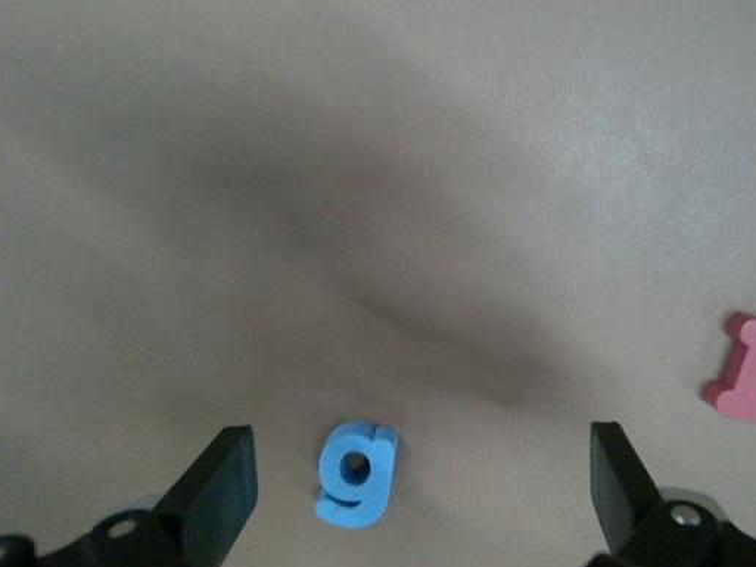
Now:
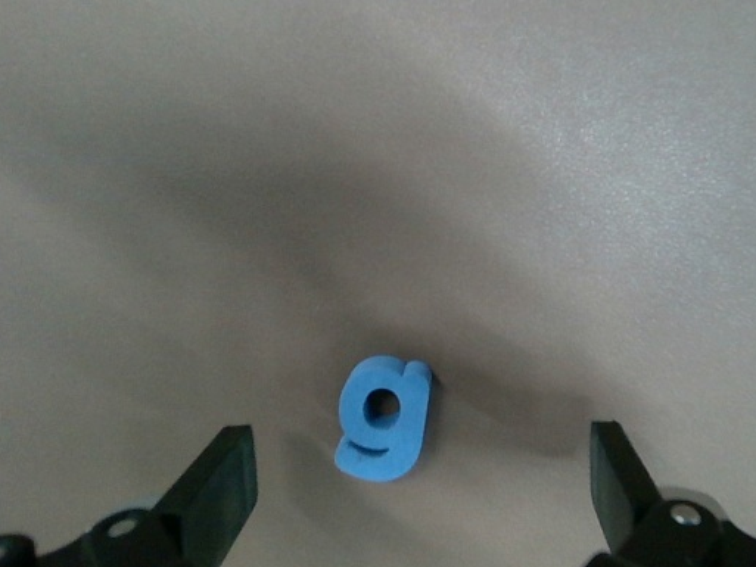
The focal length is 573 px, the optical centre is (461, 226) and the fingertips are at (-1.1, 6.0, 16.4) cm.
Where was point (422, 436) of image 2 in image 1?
[388, 491]
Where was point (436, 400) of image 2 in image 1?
[402, 459]
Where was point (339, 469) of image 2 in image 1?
[319, 516]
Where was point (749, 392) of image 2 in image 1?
[666, 452]
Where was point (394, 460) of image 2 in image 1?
[365, 510]
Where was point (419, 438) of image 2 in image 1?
[386, 492]
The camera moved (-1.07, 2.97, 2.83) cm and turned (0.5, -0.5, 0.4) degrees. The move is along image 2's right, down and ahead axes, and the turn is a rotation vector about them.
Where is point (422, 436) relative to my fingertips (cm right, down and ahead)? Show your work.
Same point in image 1: (388, 491)
Lens distortion: small
Without the rotation = (388, 491) rotated by (-0.5, 0.5, -0.4) degrees = (395, 497)
Disparity in y = 497 − 436 = 61 px
Pixels from centre = 497 − 226 = 271 px
Depth = (focal length × move down − pixels from centre × move ahead) / disparity = (573 × 2.97 − 271 × 2.83) / 61 = (1701.81 − 766.93) / 61 = 934.88 / 61 = 15.3 cm
Right of the camera = (x − centre x) × depth / focal length = (422 − 461) × 15.3 / 573 = -1.0 cm
Down from the camera = (y − centre y) × depth / focal length = (436 − 226) × 15.3 / 573 = 5.6 cm
From the fingertips = (right, down, depth) − fingertips = (-1.0, 5.6, 15.3) − (-1.1, 6.0, 16.4) = (0.1, -0.4, -1.1) cm
Between the fingers? yes
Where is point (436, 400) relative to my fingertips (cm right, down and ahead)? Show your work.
Same point in image 1: (402, 459)
Lens distortion: small
Without the rotation = (402, 459) rotated by (-0.5, 0.5, -0.4) degrees = (408, 465)
Disparity in y = 465 − 400 = 65 px
Pixels from centre = 465 − 226 = 239 px
Depth = (focal length × move down − pixels from centre × move ahead) / disparity = (573 × 2.97 − 239 × 2.83) / 65 = (1701.81 − 676.37) / 65 = 1025.44 / 65 = 15.8 cm
Right of the camera = (x − centre x) × depth / focal length = (436 − 461) × 15.8 / 573 = -0.7 cm
Down from the camera = (y − centre y) × depth / focal length = (400 − 226) × 15.8 / 573 = 4.8 cm
From the fingertips = (right, down, depth) − fingertips = (-0.7, 4.8, 15.8) − (-1.1, 6.0, 16.4) = (0.4, -1.2, -0.6) cm
Between the fingers? maybe
